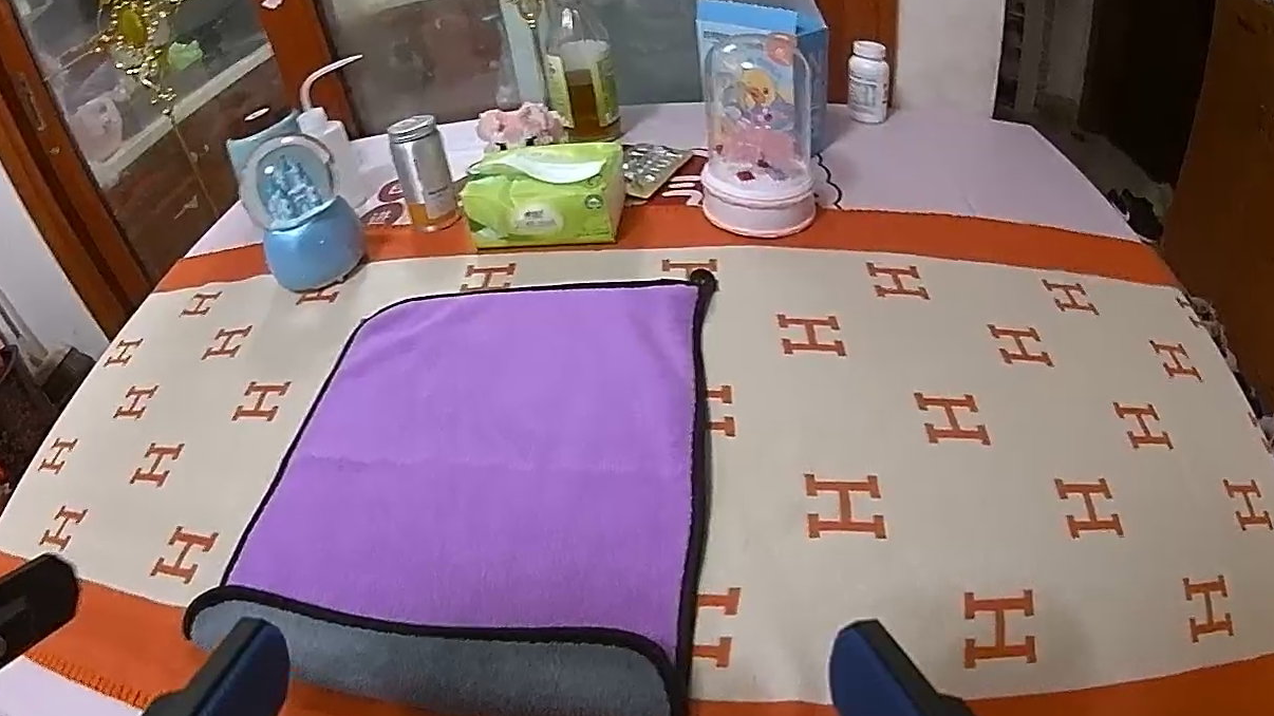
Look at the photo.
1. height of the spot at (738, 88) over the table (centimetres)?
It's 13.2 centimetres up.
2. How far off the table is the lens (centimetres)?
The camera is at 31.4 centimetres.
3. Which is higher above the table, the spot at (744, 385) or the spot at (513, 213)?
It's the spot at (513, 213).
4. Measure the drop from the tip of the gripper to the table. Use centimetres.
The tips are 19.4 centimetres up.
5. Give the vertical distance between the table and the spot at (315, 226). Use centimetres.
Its height is 6.5 centimetres.
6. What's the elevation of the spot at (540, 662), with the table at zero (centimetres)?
Its height is 1.5 centimetres.
